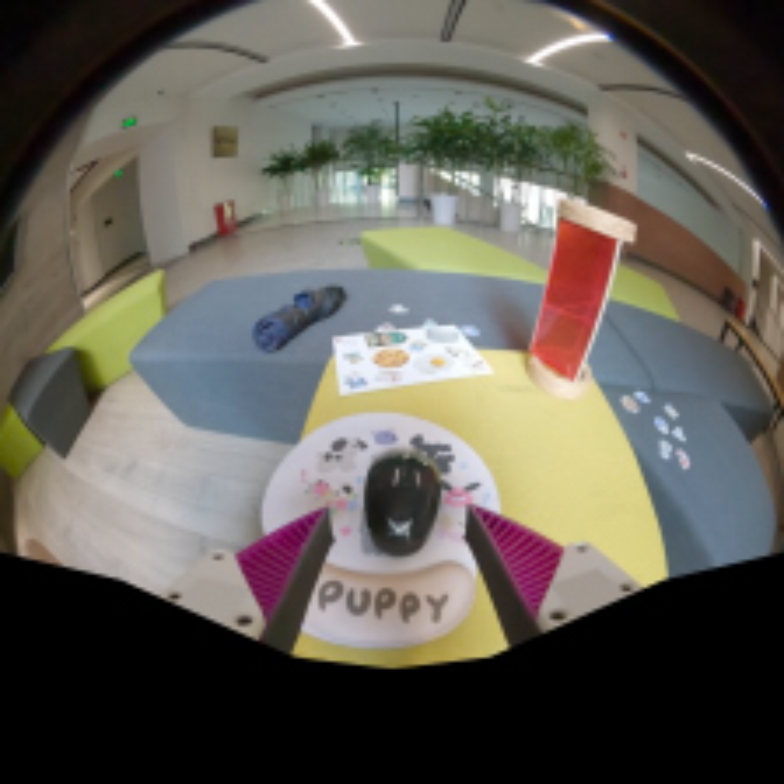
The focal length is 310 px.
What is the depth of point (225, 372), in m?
0.58
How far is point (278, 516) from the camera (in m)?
0.25
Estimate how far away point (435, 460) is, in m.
0.30
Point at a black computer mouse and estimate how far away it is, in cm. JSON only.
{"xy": [400, 484], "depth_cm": 23.1}
